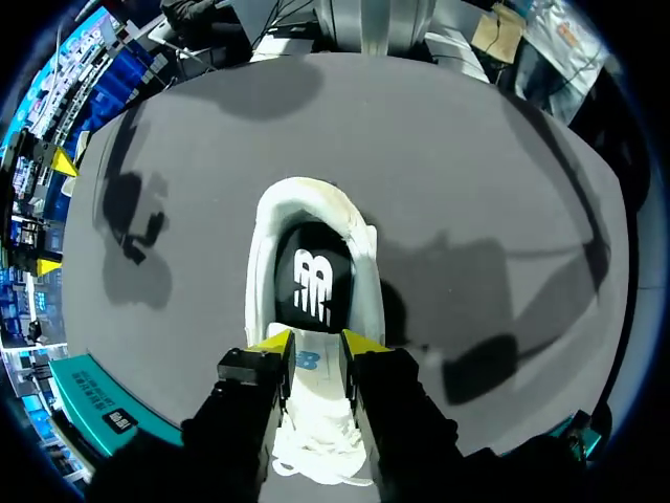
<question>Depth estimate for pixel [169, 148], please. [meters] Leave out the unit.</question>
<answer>0.251</answer>
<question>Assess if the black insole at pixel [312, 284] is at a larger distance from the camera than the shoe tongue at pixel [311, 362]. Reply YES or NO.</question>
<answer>YES</answer>
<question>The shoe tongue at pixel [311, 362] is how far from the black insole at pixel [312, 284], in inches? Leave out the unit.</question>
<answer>2.3</answer>
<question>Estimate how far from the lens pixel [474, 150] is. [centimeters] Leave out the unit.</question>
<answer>20.4</answer>
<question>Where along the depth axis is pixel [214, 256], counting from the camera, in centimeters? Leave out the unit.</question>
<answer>22.3</answer>
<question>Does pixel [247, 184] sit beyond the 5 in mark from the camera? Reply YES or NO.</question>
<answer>YES</answer>
